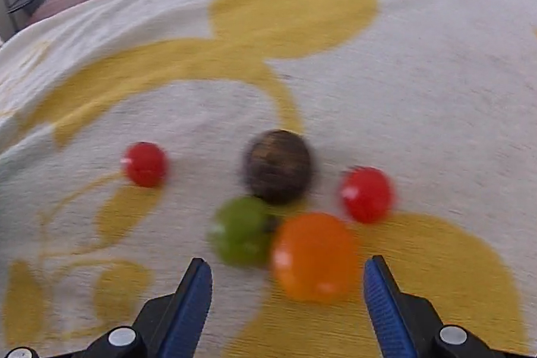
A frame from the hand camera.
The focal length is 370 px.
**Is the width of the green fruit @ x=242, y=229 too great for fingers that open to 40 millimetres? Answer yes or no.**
no

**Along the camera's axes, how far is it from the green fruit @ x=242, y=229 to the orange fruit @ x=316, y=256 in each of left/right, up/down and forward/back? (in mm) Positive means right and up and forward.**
(32, -9, -16)

